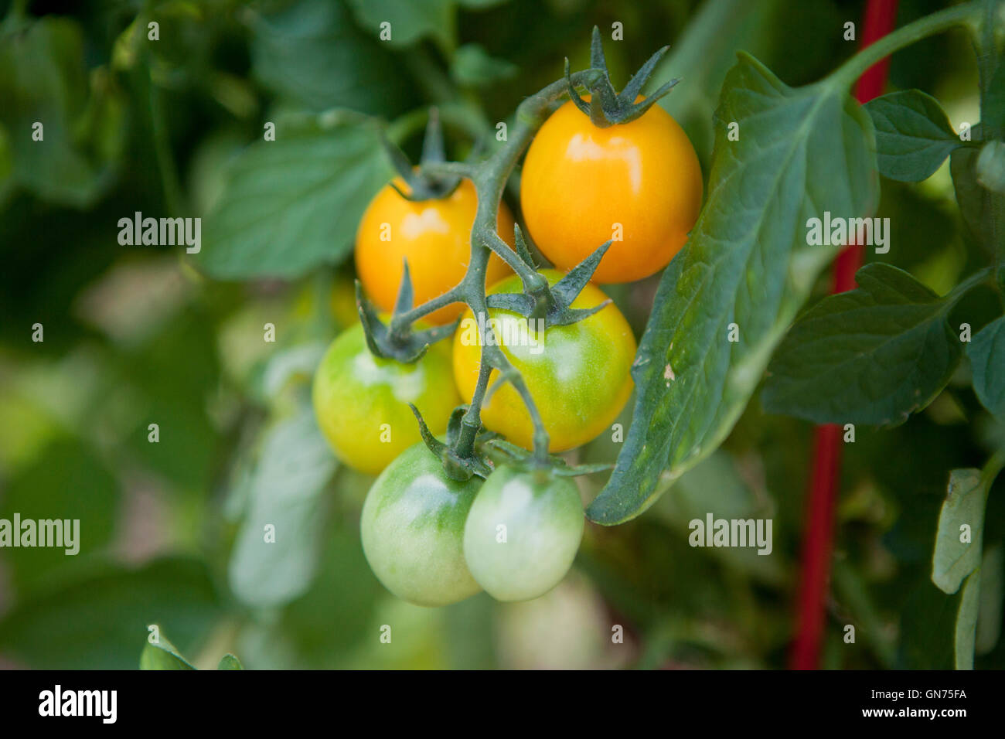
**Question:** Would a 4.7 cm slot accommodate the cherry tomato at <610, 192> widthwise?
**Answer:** Yep

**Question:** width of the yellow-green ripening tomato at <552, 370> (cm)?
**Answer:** 2.8 cm, roughly.

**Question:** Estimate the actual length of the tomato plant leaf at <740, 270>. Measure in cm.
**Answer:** around 7.0 cm

